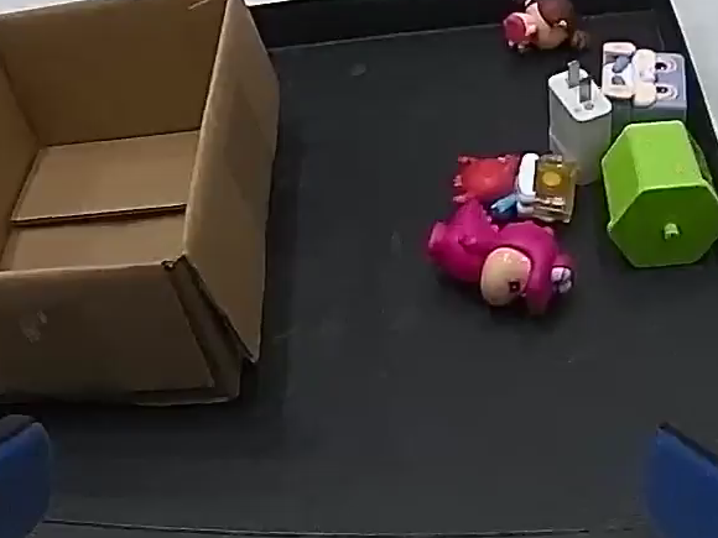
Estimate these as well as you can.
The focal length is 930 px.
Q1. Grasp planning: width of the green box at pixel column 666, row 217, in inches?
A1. 1.9 in

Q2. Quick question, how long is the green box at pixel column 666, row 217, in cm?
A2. 6.8 cm

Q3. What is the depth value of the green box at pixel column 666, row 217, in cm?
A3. 39.1 cm

